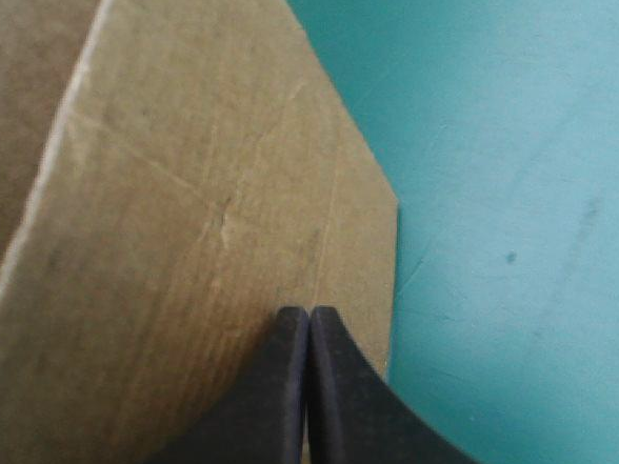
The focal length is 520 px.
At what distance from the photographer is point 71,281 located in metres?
0.073

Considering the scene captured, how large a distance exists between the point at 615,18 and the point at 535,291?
4.99 inches

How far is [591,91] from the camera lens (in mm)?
224

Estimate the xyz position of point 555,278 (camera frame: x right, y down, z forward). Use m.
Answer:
(0.098, 0.018, 0.211)

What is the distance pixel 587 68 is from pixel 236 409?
0.221 m

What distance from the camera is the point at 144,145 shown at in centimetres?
8.3

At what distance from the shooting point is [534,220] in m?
0.218

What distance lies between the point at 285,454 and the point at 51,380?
0.033 metres

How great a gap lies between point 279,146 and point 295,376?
5.6cm

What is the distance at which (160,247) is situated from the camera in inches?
3.44

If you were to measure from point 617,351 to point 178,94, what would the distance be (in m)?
0.188

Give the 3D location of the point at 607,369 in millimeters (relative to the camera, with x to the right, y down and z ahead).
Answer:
(111, 51, 199)

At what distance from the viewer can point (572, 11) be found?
0.234 metres

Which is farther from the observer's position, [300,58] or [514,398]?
[514,398]

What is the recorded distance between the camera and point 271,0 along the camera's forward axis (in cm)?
11.6

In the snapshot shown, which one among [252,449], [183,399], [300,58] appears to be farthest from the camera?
[300,58]

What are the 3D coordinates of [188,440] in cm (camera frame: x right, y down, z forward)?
(-1.6, 2.7, 6.9)

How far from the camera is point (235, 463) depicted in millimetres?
64

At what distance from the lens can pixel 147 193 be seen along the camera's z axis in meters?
0.084

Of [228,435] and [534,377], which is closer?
[228,435]

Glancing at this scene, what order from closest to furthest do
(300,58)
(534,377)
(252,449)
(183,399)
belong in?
(252,449)
(183,399)
(300,58)
(534,377)

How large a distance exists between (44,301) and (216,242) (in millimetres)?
36
